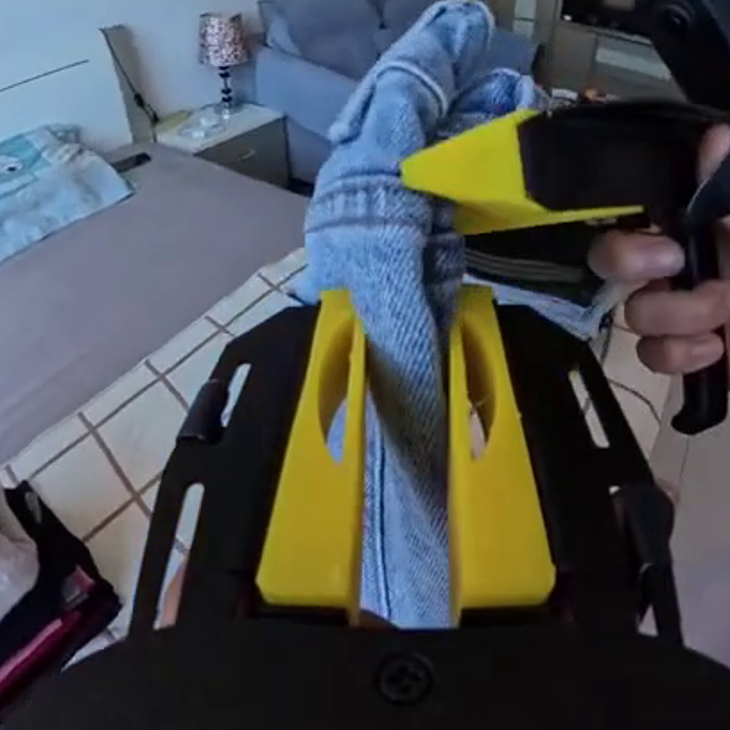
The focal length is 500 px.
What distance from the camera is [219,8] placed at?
2.41m

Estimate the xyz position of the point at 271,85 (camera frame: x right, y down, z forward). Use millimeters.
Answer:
(-564, -1617, 2620)

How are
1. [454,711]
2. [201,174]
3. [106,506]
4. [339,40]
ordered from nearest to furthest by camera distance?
[454,711] < [106,506] < [201,174] < [339,40]

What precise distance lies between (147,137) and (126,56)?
459 millimetres

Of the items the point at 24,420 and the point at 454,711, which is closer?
the point at 454,711

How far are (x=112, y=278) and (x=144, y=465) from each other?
74.9cm

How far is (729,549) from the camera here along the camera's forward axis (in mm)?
1539

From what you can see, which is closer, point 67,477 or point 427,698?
point 427,698

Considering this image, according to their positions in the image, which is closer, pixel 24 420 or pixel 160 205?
pixel 24 420

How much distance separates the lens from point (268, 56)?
2.53 meters

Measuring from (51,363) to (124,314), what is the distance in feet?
0.86

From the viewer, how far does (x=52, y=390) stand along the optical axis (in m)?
1.18

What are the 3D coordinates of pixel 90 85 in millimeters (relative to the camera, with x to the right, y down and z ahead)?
(-1394, -1338, 2035)

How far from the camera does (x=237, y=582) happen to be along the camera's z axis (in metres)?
0.07

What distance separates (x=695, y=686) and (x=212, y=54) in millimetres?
3069

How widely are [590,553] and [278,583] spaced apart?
0.147 ft

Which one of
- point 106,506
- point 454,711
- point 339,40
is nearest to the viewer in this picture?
point 454,711

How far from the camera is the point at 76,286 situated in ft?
4.88

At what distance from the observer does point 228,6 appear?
2444mm

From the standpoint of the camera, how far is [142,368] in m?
1.25

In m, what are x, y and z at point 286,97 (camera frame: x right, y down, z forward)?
(-0.469, -1.519, 2.607)

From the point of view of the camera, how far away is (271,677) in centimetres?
5.2

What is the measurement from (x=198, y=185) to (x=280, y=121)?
1.00m
